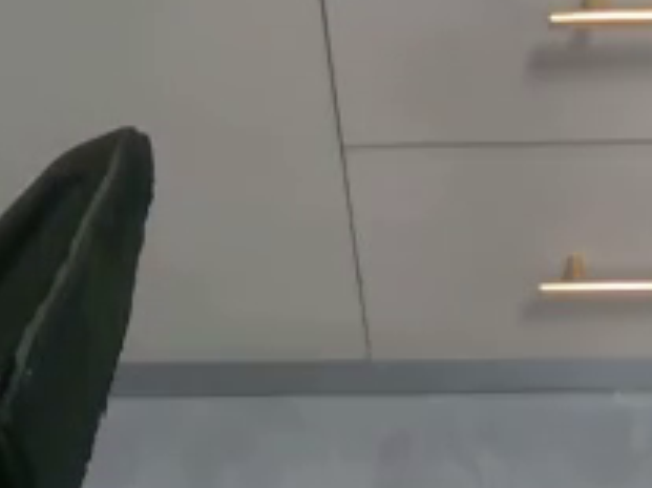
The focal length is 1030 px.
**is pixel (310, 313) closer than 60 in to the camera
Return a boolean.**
True

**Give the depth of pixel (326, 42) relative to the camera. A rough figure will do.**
About 63 cm

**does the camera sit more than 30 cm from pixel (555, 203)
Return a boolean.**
True

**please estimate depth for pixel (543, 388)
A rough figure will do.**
About 90 cm

